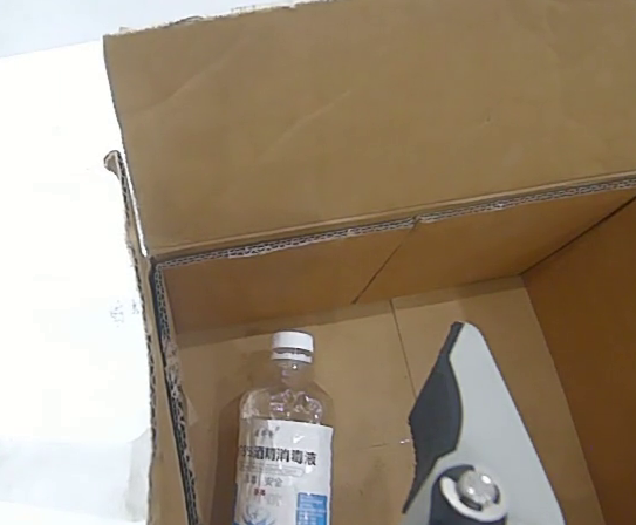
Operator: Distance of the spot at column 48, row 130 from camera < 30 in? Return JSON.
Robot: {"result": true}
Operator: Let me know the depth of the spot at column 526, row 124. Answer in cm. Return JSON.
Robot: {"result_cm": 31.5}
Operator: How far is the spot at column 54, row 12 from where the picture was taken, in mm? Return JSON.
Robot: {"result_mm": 1253}
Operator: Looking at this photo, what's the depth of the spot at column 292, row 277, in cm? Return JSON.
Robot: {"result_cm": 37.7}
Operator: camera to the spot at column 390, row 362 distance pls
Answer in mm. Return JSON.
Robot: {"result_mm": 466}
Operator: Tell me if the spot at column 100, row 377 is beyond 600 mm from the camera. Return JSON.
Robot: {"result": false}
